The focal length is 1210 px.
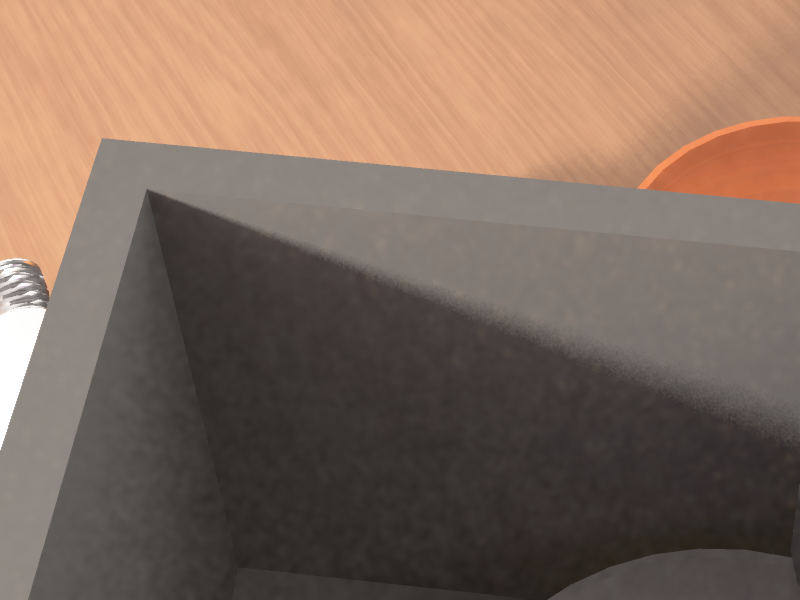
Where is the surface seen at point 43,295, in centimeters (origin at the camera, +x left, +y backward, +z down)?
(13.9, -47.0, -0.2)

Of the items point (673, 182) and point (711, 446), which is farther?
point (673, 182)

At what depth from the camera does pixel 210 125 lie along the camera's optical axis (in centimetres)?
56.5

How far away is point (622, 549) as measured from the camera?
1.285 feet

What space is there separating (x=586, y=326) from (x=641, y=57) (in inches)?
13.45

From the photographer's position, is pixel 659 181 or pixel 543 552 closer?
pixel 543 552

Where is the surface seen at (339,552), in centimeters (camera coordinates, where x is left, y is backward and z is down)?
(2.1, -41.9, 8.8)

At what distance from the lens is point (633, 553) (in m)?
0.393

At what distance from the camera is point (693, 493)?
35.3 cm

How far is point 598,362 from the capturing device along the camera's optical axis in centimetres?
30.0

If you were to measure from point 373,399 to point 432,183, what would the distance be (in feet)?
0.274

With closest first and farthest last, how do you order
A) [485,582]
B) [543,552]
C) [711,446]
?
1. [711,446]
2. [543,552]
3. [485,582]

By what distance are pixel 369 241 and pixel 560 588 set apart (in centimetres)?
20.4

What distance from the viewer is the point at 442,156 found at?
0.557 m

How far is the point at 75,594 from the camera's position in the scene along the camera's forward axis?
23.8 centimetres

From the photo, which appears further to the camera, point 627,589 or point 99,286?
point 627,589

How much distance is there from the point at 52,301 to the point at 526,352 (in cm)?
11.6

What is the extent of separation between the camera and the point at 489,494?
0.368 metres

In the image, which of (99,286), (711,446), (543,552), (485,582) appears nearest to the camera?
(99,286)

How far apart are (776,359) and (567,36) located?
1.133 feet

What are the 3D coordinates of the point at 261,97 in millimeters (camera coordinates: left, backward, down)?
(66, -576, -97)

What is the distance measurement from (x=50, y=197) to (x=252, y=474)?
22.2 cm

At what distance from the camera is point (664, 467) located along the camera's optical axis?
0.342m
